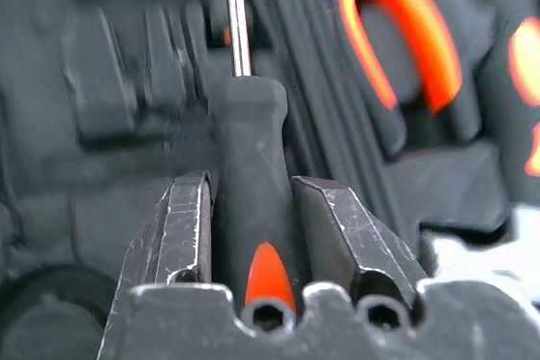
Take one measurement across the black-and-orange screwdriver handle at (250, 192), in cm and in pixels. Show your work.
Actual size ≈ 1.8 cm
Edge pixels: (217, 193), (290, 191)
Apparent size = √((290 − 217)² + (193 − 191)²) = 73 px
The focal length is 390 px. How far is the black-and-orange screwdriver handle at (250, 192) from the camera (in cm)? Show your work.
Distance from the camera = focal length × actual size ÷ apparent size = 390 × 1.8 ÷ 73 = 9.6 cm
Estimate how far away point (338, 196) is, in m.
0.080
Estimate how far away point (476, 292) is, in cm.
5.1
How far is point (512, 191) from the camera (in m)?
0.148
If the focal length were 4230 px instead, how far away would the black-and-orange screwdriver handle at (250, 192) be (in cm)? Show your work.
Distance from the camera = focal length × actual size ÷ apparent size = 4230 × 1.8 ÷ 73 = 104.3 cm
